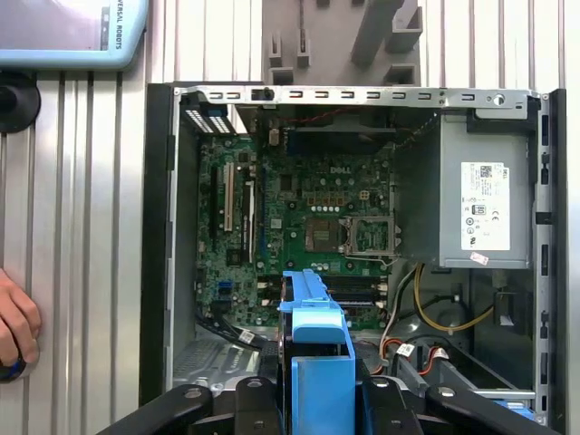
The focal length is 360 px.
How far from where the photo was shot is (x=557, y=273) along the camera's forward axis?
0.30 metres

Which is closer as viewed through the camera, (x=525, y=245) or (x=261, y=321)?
(x=525, y=245)

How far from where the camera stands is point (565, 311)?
29.5 centimetres

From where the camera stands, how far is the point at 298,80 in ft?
1.56

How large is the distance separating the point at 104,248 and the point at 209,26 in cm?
33.5

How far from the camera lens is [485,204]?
315 mm

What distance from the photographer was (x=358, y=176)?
1.503 feet

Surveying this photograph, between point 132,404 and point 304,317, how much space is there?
0.46 m

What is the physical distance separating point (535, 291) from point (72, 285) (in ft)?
1.75

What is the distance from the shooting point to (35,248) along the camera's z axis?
485 millimetres

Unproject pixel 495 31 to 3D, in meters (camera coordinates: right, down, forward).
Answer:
(0.282, -0.258, 0.482)

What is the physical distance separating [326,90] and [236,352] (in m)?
0.29

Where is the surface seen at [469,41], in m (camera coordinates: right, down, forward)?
(0.247, -0.245, 0.483)

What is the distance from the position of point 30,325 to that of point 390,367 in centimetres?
45.6

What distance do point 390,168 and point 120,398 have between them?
467mm

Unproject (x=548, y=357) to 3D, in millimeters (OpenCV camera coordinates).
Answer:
(221, 115, 301)

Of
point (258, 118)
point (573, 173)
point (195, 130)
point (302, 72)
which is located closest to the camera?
point (573, 173)

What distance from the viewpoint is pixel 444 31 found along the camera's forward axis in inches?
19.05

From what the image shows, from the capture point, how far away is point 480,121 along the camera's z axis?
0.31 metres

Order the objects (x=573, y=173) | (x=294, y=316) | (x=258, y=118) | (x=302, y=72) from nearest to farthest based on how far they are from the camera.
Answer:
(x=294, y=316)
(x=573, y=173)
(x=258, y=118)
(x=302, y=72)

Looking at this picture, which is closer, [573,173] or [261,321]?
[573,173]

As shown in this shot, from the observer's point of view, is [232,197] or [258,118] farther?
[232,197]

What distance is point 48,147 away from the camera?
1.604 ft
